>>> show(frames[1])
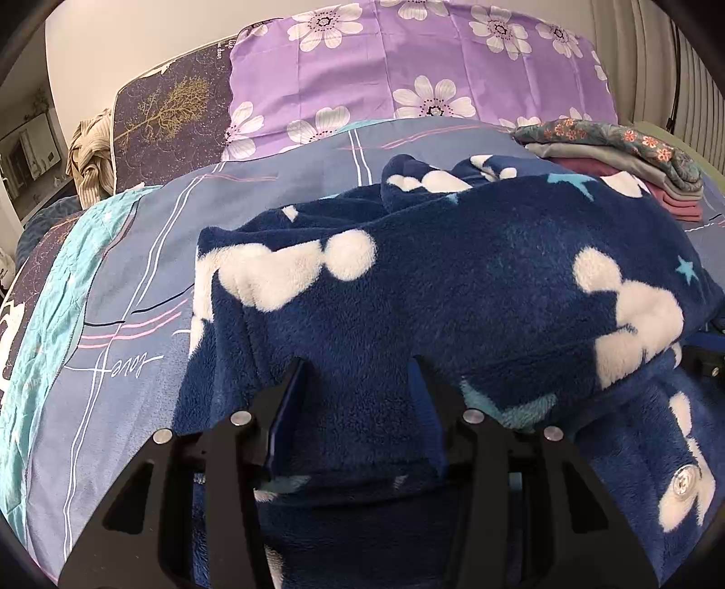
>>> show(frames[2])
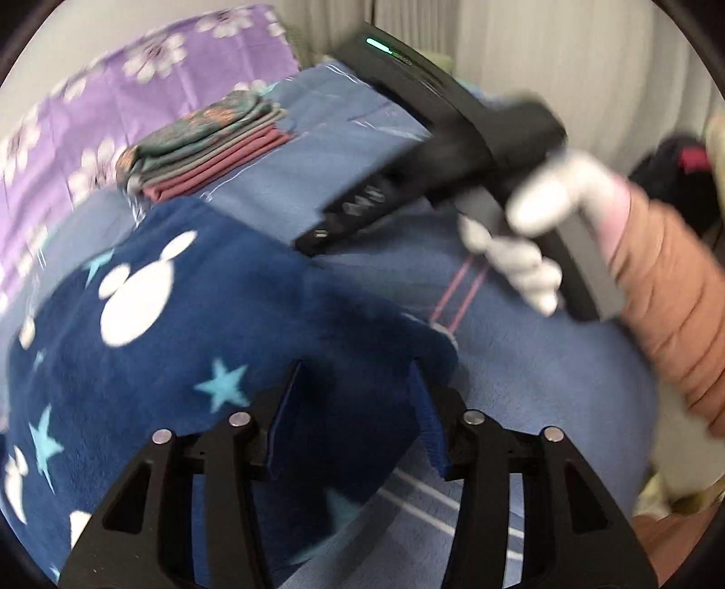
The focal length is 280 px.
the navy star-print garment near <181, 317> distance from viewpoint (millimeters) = 128
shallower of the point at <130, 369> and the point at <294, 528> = point at <294, 528>
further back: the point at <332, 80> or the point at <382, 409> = point at <332, 80>
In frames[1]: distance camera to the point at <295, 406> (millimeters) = 93
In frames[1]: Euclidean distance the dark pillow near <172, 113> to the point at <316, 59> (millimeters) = 482
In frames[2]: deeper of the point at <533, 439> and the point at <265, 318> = point at <265, 318>
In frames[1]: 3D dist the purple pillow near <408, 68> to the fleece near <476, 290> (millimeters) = 812
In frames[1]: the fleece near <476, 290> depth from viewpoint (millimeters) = 112
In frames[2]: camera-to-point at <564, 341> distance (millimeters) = 149
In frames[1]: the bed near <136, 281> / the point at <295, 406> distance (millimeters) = 314
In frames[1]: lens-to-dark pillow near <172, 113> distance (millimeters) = 594
